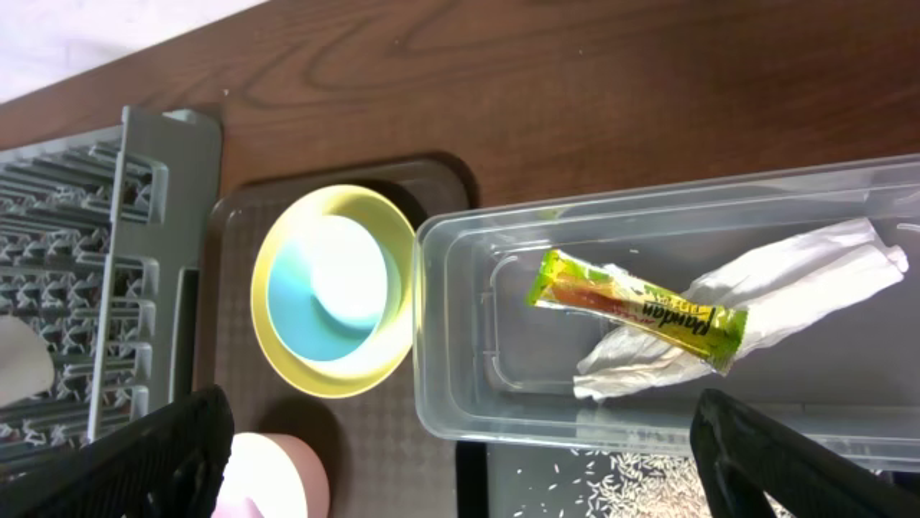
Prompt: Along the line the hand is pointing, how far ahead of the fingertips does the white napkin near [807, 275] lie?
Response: 17.5 cm

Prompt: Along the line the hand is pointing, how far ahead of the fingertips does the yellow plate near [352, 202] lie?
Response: 32.6 cm

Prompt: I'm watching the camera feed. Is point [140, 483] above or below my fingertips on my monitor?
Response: below

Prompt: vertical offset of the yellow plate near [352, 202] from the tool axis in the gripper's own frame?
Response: down: 5.7 cm

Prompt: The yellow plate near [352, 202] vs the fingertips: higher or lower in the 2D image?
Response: higher

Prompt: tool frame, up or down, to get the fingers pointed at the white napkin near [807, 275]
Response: down

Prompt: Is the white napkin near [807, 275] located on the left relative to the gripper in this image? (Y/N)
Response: N

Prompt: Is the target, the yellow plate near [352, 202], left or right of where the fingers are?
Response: left

